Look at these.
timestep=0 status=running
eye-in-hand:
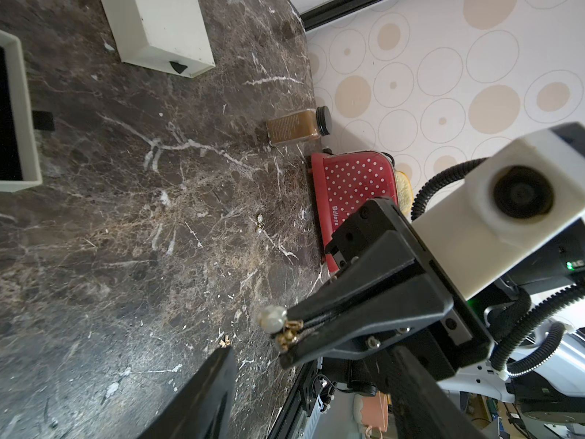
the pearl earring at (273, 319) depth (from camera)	3.7 inches.
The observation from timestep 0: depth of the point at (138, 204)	8.8 inches.
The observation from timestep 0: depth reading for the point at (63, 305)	6.8 inches.
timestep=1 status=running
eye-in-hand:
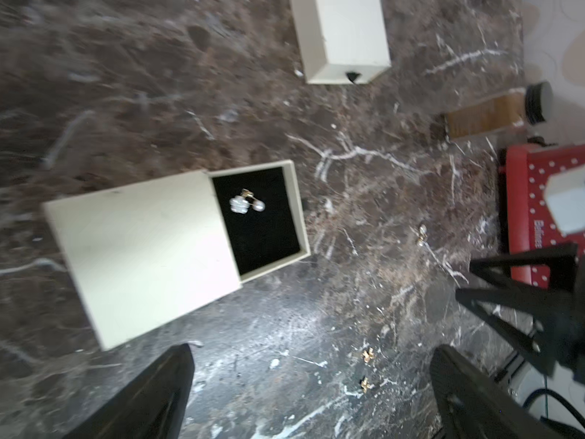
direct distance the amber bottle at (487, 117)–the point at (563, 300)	9.0 inches.
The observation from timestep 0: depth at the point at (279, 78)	19.3 inches.
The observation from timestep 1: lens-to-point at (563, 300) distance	6.1 inches.
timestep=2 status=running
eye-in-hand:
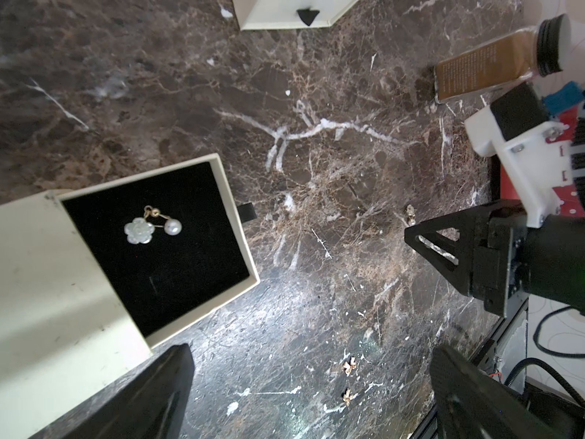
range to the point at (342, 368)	9.5 inches.
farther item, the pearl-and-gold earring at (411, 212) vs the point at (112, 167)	The pearl-and-gold earring at (411, 212).
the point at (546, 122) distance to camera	5.8 inches.
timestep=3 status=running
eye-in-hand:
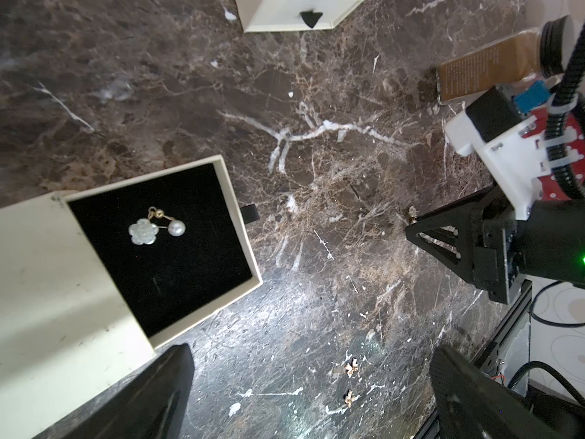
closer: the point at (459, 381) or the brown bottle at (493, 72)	The point at (459, 381).
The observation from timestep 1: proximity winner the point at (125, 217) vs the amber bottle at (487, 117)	The point at (125, 217).
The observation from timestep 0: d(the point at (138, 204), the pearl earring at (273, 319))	7.4 inches.
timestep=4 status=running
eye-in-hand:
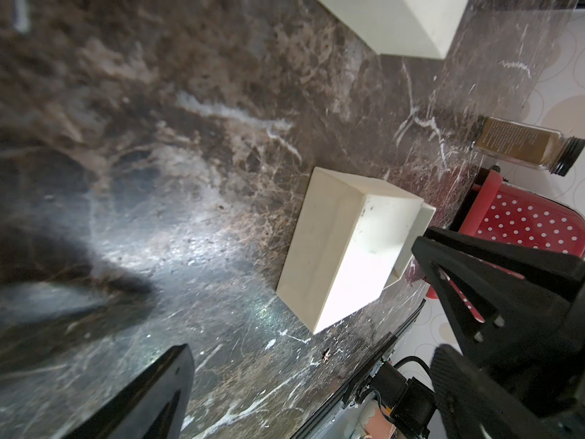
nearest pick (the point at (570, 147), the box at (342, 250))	The box at (342, 250).
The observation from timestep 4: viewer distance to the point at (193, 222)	3.9 inches.
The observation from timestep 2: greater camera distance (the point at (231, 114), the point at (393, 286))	The point at (393, 286).
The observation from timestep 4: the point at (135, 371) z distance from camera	4.4 inches.
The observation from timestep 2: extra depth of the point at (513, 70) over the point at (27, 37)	3.8 inches.
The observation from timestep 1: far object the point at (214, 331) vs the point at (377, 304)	The point at (377, 304).
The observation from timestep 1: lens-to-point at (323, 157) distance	9.7 inches.
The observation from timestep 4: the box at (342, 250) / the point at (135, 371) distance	4.1 inches.
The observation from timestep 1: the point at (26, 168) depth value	6.0 inches.
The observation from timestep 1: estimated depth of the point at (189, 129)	7.5 inches.
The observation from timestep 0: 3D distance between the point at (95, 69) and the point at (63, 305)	6.5 inches.
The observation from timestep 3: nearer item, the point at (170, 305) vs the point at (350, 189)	The point at (170, 305).
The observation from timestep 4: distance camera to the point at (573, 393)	3.5 inches.
